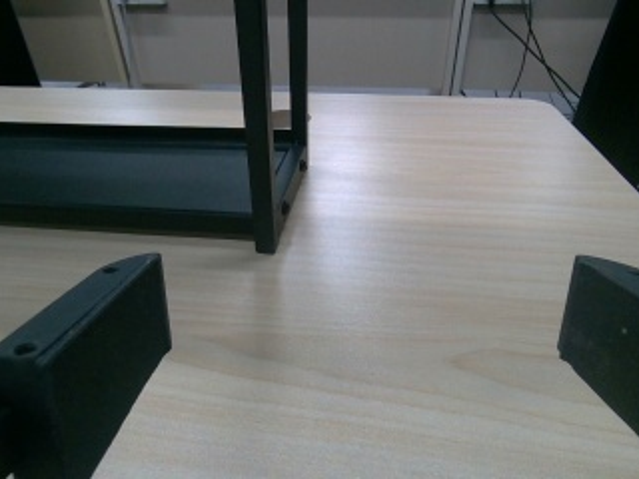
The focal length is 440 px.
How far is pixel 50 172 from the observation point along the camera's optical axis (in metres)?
0.344

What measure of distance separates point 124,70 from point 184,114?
1.222 meters

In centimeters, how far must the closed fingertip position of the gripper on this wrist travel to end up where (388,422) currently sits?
8.2

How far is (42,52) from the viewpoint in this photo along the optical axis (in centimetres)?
151.7

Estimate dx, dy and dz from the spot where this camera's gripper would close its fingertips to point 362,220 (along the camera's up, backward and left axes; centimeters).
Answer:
(1.9, -17.8, -1.8)

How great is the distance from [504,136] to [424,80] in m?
1.156

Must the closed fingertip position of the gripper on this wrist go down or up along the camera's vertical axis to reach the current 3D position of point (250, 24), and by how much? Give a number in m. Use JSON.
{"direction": "up", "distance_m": 0.109}

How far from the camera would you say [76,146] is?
0.391 metres

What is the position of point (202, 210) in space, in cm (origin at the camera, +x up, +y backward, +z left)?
(1.8, -27.4, 7.3)

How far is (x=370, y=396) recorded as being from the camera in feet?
0.570

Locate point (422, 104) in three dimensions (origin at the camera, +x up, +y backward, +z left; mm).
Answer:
(161, -520, -123)

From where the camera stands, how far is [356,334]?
0.665ft

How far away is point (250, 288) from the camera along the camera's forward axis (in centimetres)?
23.2

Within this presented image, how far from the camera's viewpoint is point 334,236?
10.76 inches

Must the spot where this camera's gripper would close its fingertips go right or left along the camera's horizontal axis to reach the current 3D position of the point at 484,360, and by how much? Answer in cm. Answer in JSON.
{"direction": "right", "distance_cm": 6.1}

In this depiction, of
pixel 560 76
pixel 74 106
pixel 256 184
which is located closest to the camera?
pixel 256 184

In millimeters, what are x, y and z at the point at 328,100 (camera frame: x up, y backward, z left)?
(170, -535, -11)

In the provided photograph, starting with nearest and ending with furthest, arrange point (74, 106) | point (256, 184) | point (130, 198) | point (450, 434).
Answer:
1. point (450, 434)
2. point (256, 184)
3. point (130, 198)
4. point (74, 106)

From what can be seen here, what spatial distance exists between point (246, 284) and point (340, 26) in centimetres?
138.4

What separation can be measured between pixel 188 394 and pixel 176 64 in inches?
64.37

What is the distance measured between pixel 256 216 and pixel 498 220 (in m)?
0.158

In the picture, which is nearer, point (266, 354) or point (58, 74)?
point (266, 354)

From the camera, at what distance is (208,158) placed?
35.9 centimetres

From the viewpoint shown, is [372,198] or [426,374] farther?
[372,198]

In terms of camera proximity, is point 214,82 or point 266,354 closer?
point 266,354

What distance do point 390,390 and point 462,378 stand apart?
0.102 ft

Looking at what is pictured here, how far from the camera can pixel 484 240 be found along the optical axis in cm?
26.7
